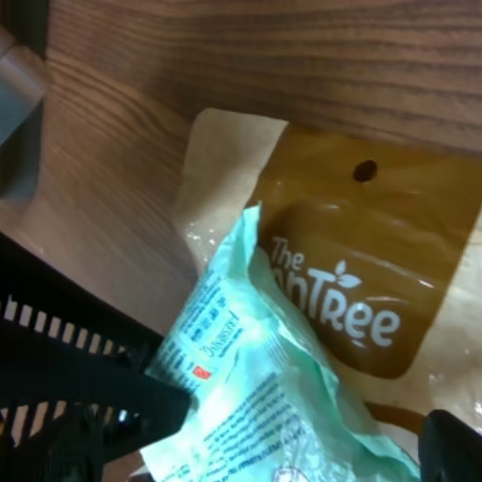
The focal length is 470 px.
How far are you from the green wipes packet? Measure from the fingertips. Use mm. Number only. Answer: 31
